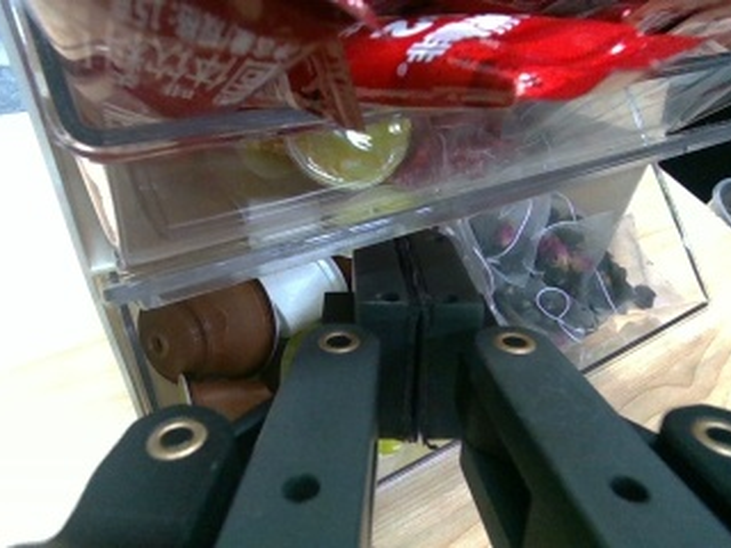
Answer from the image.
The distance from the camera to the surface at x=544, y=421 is 6.1cm.
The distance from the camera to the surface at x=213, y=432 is 6.1cm.
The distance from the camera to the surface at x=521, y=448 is 6.1cm.
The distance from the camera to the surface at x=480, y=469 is 7.6cm.
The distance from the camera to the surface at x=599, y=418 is 6.1cm.
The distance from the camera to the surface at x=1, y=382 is 22.9cm.
